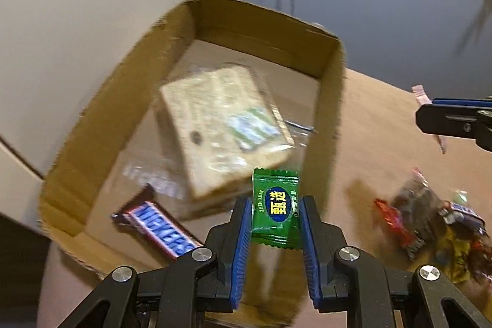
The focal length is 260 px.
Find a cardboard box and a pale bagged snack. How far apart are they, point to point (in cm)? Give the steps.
Cardboard box: pixel (274, 42), depth ~ 27.8 cm
Pale bagged snack: pixel (228, 130), depth ~ 19.4 cm
Difference across the image ~ 10.2 cm
Depth difference = 27.8 - 19.4 = 8.4 cm
Distance = sqrt(difference across the image**2 + depth difference**2) = sqrt(10.2**2 + 8.4**2) = 13.2 cm
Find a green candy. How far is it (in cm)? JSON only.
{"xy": [276, 219], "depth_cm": 11.8}
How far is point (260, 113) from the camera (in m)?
0.206
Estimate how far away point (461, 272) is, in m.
0.200
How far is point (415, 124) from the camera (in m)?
0.301
